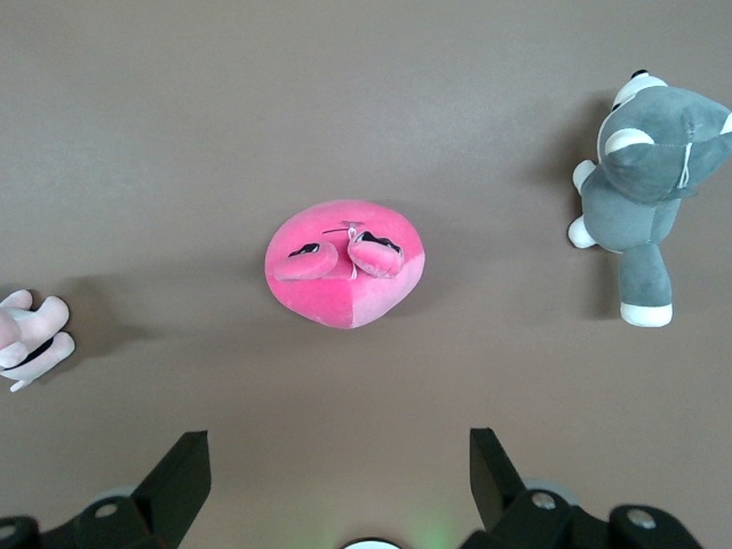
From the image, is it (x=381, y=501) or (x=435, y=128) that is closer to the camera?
(x=435, y=128)

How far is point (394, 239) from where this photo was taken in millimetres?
484

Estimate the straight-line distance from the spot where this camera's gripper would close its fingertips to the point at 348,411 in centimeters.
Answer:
50.8

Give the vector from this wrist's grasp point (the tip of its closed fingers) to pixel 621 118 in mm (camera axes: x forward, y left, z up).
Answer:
(275, -263, 218)

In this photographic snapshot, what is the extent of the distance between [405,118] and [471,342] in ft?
1.039

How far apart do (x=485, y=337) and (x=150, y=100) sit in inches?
21.67

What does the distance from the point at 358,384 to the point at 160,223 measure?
1.170ft

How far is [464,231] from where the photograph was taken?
1.946ft

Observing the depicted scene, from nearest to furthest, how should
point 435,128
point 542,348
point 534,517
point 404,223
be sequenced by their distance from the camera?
1. point 534,517
2. point 404,223
3. point 435,128
4. point 542,348

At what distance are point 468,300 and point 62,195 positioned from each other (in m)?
0.575

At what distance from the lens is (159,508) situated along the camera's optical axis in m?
0.115

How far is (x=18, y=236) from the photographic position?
612mm

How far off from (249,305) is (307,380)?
13.6 cm

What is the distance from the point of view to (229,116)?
571 mm

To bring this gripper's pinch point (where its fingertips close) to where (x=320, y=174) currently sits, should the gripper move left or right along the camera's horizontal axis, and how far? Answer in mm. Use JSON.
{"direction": "left", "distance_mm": 52}

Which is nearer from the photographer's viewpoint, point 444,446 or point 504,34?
point 504,34

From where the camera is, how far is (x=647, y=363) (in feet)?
2.034

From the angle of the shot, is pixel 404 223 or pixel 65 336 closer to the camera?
pixel 404 223

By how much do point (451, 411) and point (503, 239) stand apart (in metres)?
0.259

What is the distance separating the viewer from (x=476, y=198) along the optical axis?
584 mm

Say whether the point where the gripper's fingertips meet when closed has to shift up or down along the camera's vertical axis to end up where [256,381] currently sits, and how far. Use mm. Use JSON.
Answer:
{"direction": "down", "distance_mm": 94}

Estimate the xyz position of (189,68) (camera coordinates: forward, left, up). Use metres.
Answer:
(0.560, 0.229, 0.266)

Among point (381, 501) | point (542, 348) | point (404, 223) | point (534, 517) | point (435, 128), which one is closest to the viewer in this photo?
point (534, 517)

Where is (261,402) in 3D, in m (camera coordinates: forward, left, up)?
(0.654, 0.159, -0.186)

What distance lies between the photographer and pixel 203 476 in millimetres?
147

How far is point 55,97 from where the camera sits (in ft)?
1.879

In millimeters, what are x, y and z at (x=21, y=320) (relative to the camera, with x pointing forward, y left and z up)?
(565, 448, -57)
